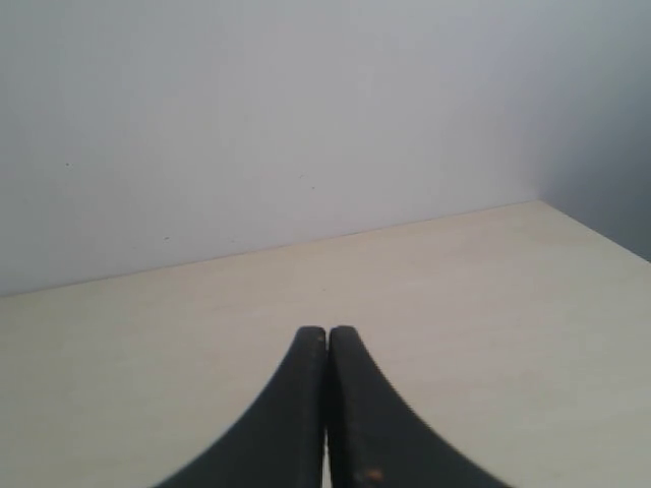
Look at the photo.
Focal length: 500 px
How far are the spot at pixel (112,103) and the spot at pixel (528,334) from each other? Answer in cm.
51.7 centimeters.
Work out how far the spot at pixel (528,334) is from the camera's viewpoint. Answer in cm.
47.9 centimeters.
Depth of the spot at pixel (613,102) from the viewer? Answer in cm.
70.4 centimeters.
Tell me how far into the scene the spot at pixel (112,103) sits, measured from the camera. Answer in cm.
59.0 centimeters.
